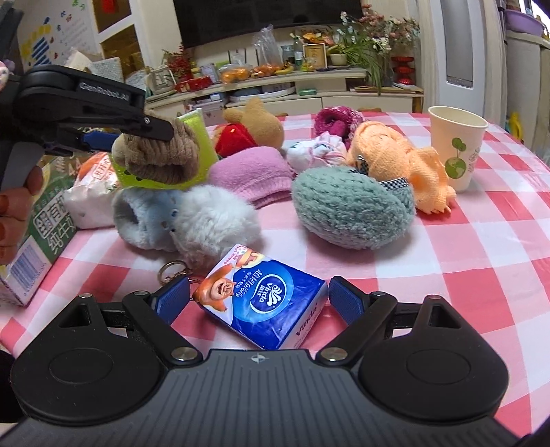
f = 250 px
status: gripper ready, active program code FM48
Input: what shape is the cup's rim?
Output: round
Input: How much distance separates the camera from the pink knit at column 254, row 172 in m? Round it.
Output: 0.28
Input: The paper cup at column 457, row 148 is how far from the camera in m? Round it.
Output: 0.20
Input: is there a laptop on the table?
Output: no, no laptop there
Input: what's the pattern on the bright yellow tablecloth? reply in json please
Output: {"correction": "the tablecloth is pink, not yellow", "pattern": "small light dots and stripes"}
Input: Distance of the orange knit at column 395, row 155 from the lens in m? Round it.
Output: 0.19
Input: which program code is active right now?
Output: the active program code is FM48.
